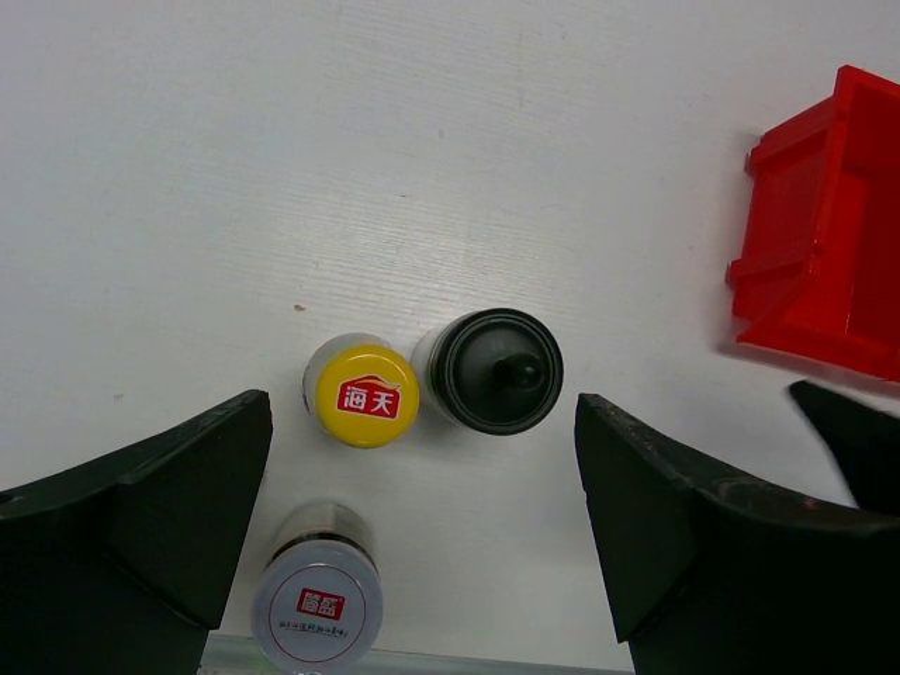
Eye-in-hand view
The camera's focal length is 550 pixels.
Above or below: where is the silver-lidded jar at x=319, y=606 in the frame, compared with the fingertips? below
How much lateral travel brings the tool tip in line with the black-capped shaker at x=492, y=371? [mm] 29 mm to the right
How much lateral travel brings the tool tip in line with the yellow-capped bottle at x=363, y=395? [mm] 18 mm to the left
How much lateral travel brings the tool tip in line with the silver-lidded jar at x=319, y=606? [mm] 49 mm to the left
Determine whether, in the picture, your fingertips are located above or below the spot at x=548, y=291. below
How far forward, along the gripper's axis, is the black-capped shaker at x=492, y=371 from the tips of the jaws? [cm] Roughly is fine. roughly 7 cm
